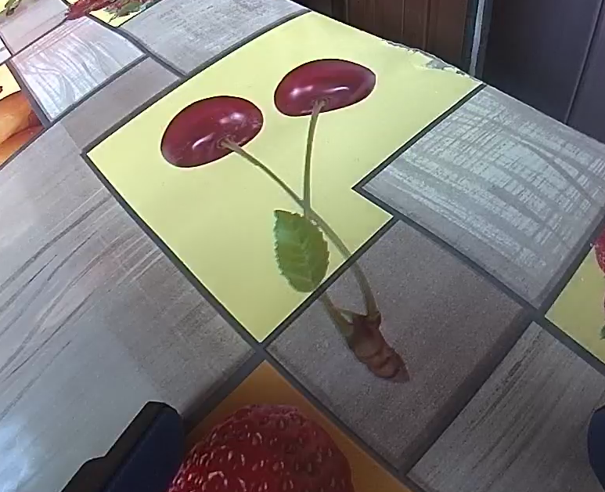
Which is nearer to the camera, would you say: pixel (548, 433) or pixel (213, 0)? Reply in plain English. Pixel (548, 433) and pixel (213, 0) differ in depth, and the closer of them is pixel (548, 433).
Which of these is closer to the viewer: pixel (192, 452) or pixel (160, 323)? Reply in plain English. For pixel (192, 452) versus pixel (160, 323), closer to the camera is pixel (192, 452).
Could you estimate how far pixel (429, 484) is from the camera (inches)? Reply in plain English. Along the camera's viewing axis, pixel (429, 484) is 3.9 in out.
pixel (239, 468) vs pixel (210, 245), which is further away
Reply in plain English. Depth comparison of pixel (239, 468) and pixel (210, 245): the farther is pixel (210, 245).
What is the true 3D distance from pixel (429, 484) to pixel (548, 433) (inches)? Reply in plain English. The 3D distance between pixel (429, 484) and pixel (548, 433) comes to 1.2 in.
